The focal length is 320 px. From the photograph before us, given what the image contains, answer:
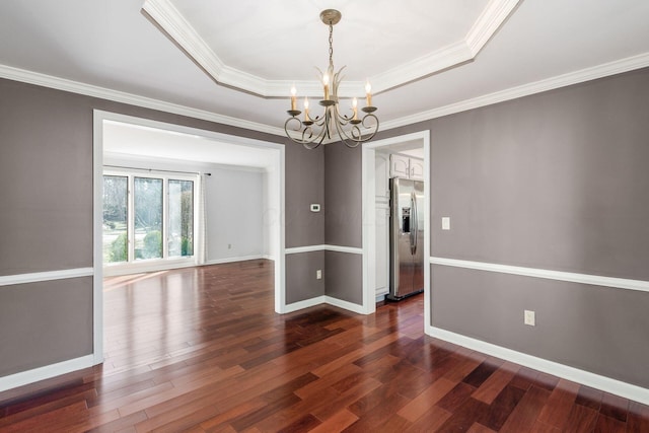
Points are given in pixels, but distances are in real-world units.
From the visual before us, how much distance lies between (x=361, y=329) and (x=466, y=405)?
1516mm

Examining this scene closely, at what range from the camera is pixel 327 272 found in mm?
4621

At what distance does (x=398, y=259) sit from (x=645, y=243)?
2710mm

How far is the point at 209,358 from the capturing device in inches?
115

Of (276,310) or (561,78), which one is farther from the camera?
(276,310)

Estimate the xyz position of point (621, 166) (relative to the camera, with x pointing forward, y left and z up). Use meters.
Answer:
(2.34, -2.18, 0.37)

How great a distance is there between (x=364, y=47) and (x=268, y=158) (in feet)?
16.7

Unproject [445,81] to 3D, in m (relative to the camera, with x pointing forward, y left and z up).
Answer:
(2.64, -1.01, 1.12)

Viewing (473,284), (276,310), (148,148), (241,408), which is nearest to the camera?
(241,408)

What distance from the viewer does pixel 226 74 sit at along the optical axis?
2.65 meters

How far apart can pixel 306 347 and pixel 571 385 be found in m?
2.19

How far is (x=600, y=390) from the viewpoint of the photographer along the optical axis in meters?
2.39

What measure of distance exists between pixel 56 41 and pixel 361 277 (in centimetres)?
361

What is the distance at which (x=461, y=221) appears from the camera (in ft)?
10.5

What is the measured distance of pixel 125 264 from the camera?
22.0 ft

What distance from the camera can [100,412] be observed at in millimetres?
2146

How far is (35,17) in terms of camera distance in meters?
1.77

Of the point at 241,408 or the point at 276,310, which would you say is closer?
the point at 241,408

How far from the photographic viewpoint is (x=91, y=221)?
2.79 m

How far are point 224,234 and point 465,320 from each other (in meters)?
6.44

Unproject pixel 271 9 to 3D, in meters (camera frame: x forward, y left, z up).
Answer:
(1.87, 0.31, 1.22)

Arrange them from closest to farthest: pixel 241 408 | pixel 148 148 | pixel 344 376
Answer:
pixel 241 408 < pixel 344 376 < pixel 148 148
